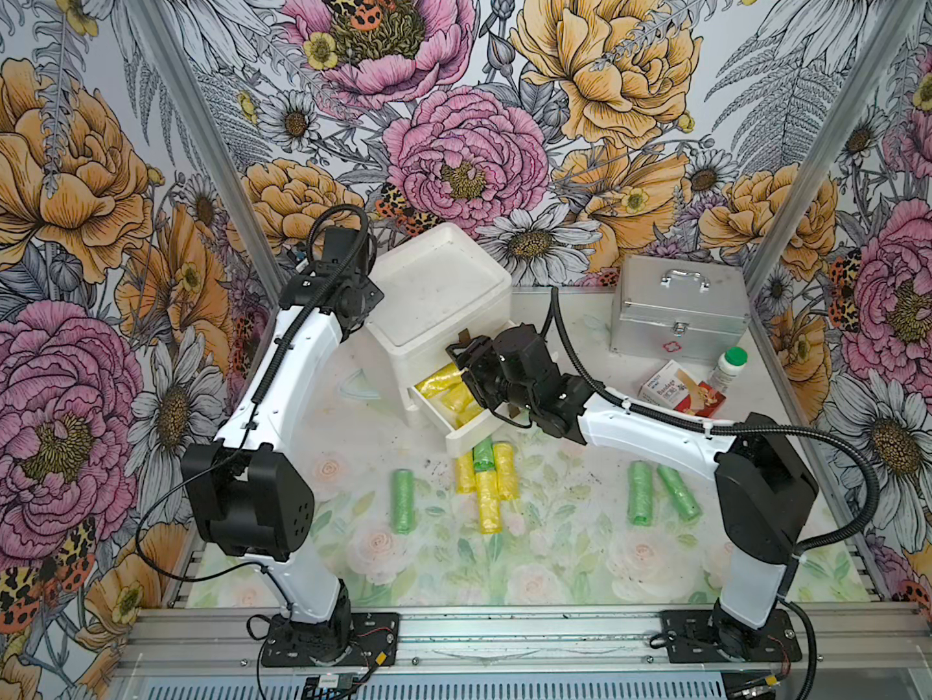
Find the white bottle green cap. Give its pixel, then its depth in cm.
(732, 362), 98.2 cm
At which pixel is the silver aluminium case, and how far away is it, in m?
(662, 307), 1.000 m
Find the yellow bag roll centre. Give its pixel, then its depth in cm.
(505, 484), 88.6 cm
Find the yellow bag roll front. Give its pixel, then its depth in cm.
(488, 482), 89.9 cm
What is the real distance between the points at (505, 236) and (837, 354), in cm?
72.9
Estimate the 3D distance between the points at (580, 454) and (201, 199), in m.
0.89
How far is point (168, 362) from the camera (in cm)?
85.3
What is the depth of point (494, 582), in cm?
81.2
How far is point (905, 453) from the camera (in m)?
0.81
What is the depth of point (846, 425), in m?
0.95
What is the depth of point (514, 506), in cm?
89.0
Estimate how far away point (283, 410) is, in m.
0.49
